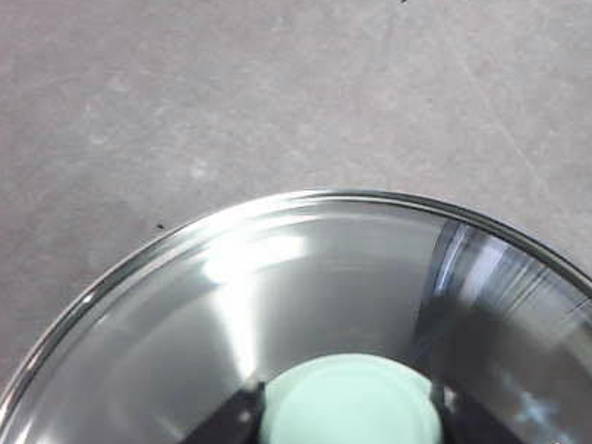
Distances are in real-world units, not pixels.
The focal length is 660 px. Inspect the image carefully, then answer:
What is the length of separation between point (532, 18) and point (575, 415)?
0.344 m

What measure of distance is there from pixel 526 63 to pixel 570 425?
30.7 cm

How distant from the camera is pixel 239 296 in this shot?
0.545 ft

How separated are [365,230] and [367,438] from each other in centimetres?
7.7

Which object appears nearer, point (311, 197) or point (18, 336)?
point (311, 197)

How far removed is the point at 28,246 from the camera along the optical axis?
13.87 inches

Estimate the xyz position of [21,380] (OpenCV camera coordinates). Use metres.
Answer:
(-0.059, 0.034, 0.149)

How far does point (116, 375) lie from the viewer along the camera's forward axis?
155 millimetres

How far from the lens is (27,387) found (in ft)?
0.488

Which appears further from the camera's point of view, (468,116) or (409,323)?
(468,116)

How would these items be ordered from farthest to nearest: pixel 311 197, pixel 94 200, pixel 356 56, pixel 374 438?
pixel 356 56 → pixel 94 200 → pixel 311 197 → pixel 374 438

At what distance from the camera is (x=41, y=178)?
0.377 m

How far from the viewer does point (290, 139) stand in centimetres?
38.3

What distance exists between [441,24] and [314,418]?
37.4cm

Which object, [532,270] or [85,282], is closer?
[532,270]

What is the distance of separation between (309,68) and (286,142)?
61mm

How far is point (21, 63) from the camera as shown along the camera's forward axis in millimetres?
428

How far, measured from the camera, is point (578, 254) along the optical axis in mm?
329

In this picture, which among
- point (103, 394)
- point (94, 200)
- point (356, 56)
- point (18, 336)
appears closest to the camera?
point (103, 394)

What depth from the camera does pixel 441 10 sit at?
17.17 inches

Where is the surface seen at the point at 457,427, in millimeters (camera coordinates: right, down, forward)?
(24, 31, 97)

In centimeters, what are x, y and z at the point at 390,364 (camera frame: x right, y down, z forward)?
(1.6, 2.4, 11.0)
